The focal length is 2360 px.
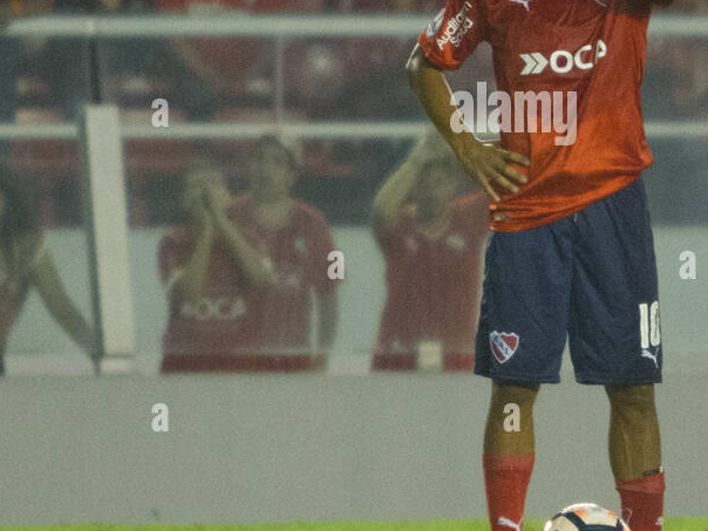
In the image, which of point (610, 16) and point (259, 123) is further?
point (259, 123)

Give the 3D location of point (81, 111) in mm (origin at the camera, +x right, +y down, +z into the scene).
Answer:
(-918, -519, 8034)

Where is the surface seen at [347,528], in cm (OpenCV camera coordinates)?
(-2, 88, 799)

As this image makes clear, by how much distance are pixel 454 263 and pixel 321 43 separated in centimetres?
88

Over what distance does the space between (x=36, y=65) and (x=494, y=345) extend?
302cm

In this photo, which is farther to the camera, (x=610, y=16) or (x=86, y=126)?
(x=86, y=126)

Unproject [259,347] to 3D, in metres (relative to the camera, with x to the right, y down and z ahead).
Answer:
(-0.32, 0.28, 8.09)

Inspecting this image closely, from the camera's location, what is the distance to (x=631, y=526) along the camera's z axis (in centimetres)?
561

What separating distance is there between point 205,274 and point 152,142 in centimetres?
48

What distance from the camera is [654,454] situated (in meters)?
5.62

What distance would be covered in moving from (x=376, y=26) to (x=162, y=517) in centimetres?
183

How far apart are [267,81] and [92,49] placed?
0.60 meters

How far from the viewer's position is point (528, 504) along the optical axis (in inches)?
319

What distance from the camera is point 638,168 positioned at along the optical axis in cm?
555

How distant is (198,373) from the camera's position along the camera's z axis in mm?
8107

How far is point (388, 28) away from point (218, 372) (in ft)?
4.29

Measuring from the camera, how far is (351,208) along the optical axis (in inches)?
315

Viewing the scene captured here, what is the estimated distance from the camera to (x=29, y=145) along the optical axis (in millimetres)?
7995

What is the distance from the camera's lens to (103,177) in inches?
315

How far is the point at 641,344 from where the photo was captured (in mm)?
5503

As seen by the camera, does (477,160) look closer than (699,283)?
Yes
